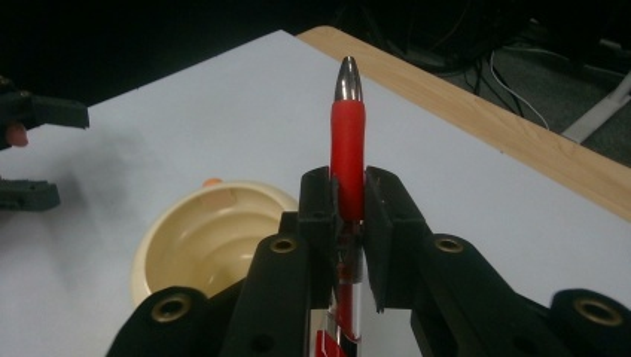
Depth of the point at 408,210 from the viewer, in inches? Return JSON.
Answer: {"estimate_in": 3}
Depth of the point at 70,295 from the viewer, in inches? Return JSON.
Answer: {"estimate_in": 10}
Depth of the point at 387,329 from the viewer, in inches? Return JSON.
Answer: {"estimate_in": 9}
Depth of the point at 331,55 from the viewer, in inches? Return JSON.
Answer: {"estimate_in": 21}
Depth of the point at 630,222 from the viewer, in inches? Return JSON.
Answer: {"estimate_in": 11}
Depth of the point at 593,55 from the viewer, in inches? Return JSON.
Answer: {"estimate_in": 60}
